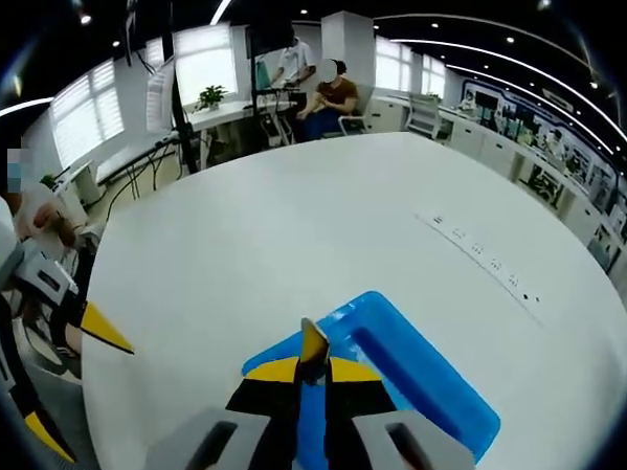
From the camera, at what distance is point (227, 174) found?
1.588 feet

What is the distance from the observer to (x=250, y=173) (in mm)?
478

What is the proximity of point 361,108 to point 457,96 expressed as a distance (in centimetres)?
374.4

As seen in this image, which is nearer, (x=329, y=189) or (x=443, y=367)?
(x=443, y=367)

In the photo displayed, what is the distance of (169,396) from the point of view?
0.445 feet

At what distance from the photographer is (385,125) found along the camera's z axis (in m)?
2.344

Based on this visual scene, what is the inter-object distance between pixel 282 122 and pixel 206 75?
2.472m

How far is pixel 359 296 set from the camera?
17.0cm

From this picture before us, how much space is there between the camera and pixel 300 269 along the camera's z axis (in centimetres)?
26.3

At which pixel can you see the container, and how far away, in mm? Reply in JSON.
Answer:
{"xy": [419, 376], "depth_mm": 141}

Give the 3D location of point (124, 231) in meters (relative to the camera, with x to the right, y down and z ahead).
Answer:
(-0.393, -0.013, 0.336)

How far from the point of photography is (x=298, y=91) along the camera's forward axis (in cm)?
185.7

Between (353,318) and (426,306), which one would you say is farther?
(426,306)

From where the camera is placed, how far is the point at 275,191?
409 mm

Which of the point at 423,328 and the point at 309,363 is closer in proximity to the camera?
the point at 309,363

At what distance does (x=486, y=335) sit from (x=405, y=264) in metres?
0.141

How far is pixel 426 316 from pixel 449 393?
0.100m

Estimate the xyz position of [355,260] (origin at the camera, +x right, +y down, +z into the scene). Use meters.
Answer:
(0.052, 0.031, 0.272)

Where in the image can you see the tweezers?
(311, 342)
